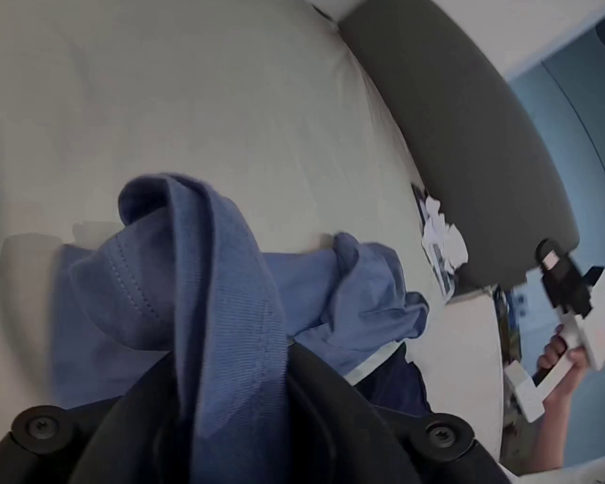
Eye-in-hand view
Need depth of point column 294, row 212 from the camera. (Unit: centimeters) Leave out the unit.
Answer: 35.3
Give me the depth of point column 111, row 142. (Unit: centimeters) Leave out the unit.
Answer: 19.1
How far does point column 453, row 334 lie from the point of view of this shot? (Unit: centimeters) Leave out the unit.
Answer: 94.9
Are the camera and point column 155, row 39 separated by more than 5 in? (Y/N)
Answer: Y
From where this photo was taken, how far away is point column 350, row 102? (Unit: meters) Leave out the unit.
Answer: 0.692
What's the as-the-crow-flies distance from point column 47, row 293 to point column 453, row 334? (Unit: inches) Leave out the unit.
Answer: 46.4
